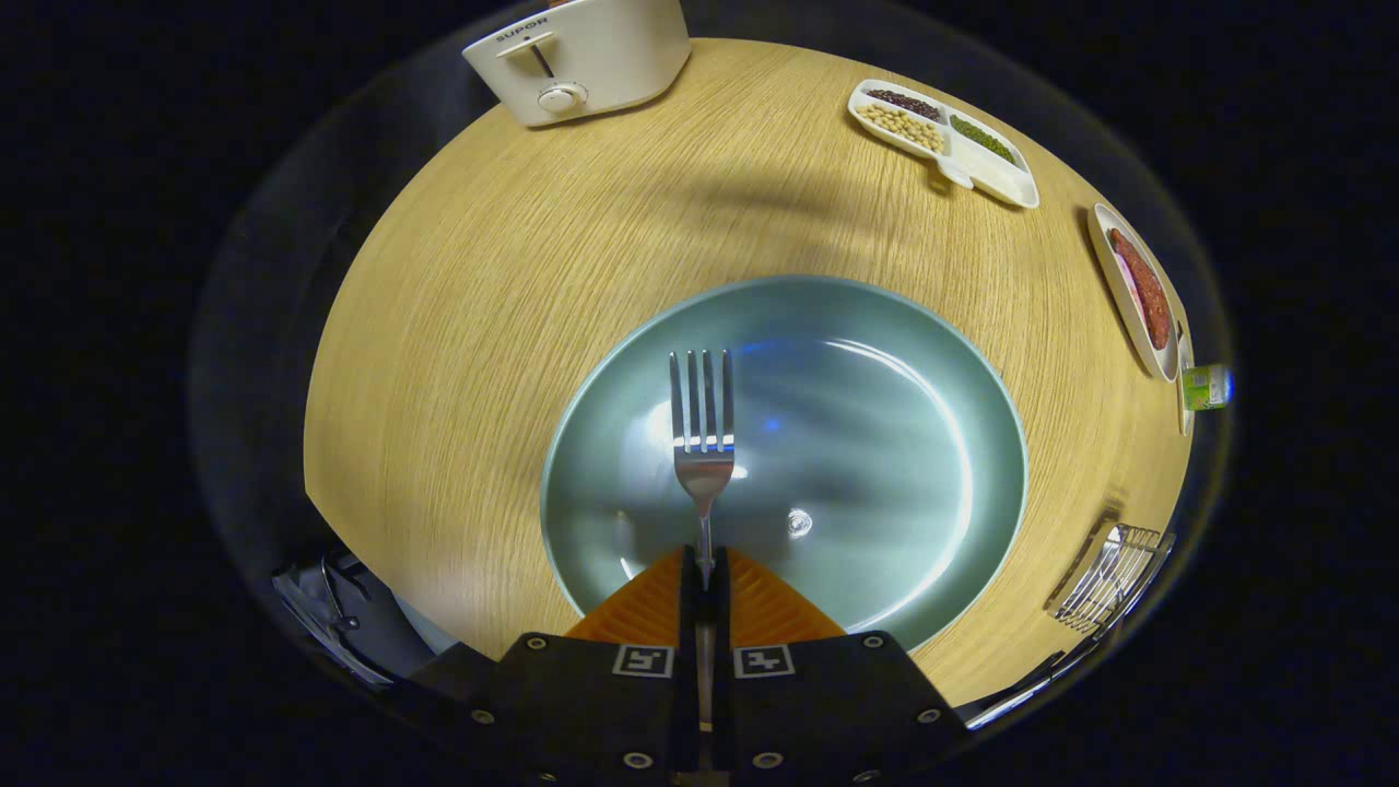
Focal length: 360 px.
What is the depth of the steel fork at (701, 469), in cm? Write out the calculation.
Physical size ≈ 2.3 cm
Edge pixels: (676, 471), (732, 468)
Apparent size = √((732 - 676)² + (471 - 468)²) = 56 px
Distance from the camera = focal length × physical size / apparent size = 360 × 2.3 / 56 = 14.8 cm
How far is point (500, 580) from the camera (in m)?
0.167
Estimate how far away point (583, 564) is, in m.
0.135
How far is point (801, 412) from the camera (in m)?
0.148
